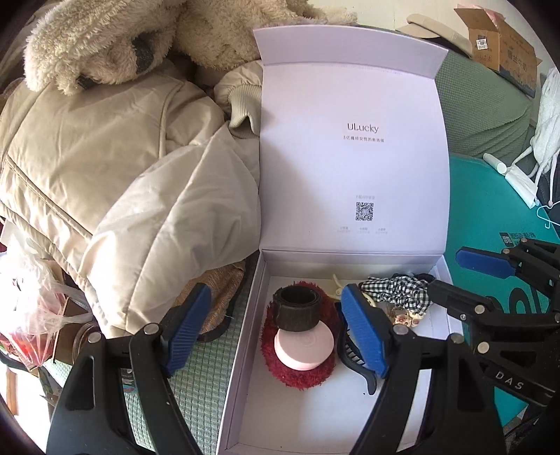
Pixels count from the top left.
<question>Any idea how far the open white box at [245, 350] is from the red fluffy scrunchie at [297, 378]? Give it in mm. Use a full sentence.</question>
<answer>Measured in 3D, the distance from the open white box at [245, 350] to the red fluffy scrunchie at [297, 378] is 57 mm.</answer>
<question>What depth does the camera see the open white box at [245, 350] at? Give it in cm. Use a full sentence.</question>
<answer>The camera sees the open white box at [245, 350] at a depth of 18.1 cm.</answer>
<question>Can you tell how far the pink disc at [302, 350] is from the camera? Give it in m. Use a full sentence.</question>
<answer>Seen from the camera, the pink disc at [302, 350] lies at a depth of 0.157 m.</answer>
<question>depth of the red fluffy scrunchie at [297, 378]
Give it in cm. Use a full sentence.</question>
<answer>The red fluffy scrunchie at [297, 378] has a depth from the camera of 16.1 cm.</answer>
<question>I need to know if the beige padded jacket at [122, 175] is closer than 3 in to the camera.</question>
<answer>no</answer>
